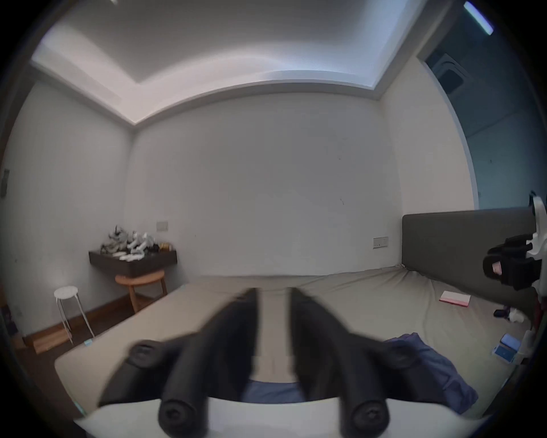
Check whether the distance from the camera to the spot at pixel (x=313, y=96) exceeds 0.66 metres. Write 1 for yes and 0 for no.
1
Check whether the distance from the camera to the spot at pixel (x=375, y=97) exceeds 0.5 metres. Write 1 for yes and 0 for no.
1
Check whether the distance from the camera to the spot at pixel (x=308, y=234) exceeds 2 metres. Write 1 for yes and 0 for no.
0
